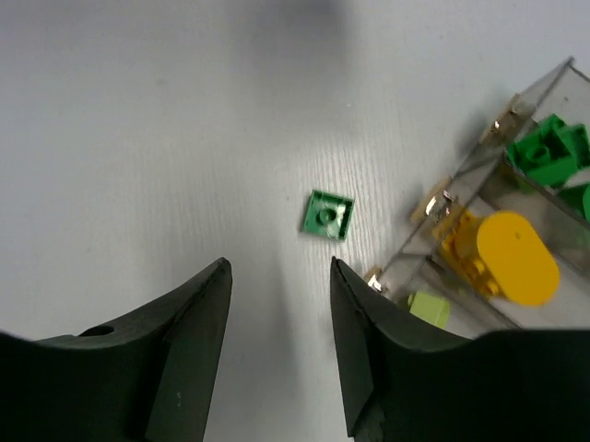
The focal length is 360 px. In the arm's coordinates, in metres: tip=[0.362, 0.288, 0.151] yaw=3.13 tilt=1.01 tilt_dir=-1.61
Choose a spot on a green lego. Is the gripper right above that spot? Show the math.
Green lego: pixel (328, 214)
Going straight down, the gripper lands at: (279, 268)
Error right in the picture ≈ 0.036 m
Error up in the picture ≈ 0.040 m
Picture right, in the arm's axes = (cos(yaw), sin(yaw)) = (cos(3.13), sin(3.13)) = (-1.000, 0.012)
Picture up, in the arm's axes = (-sin(yaw), cos(yaw)) = (-0.012, -1.000)
Move = error right × picture right + error up × picture up = 0.036 × (-1.000, 0.012) + 0.040 × (-0.012, -1.000) = (-0.036, -0.040) m
Target = tip + move = (0.362, 0.288) + (-0.036, -0.040) = (0.326, 0.248) m
Distance to move = √((-0.036)² + (-0.040)²) = 0.054 m
Lined up (within 0.02 m)? 0.054 ≥ 0.02, so no
